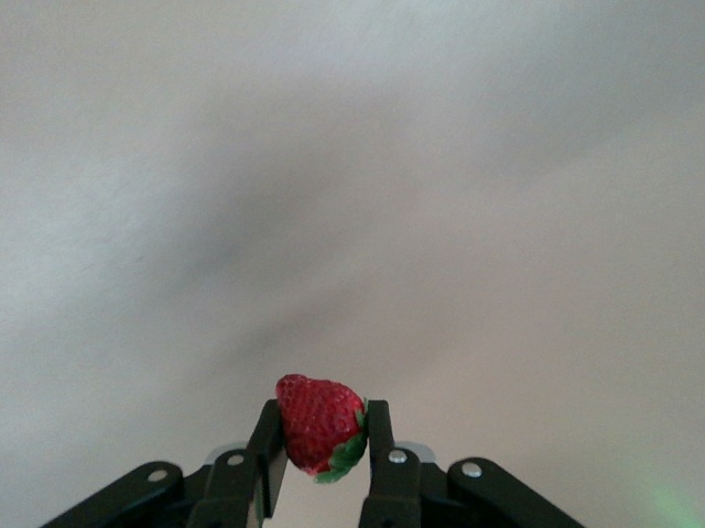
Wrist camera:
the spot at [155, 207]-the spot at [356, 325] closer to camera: the spot at [155, 207]
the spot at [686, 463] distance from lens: 41.9 cm
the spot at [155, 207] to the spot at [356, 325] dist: 17.2 cm
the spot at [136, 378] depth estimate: 35.8 cm
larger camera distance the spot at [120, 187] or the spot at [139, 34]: the spot at [120, 187]
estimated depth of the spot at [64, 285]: 31.9 cm
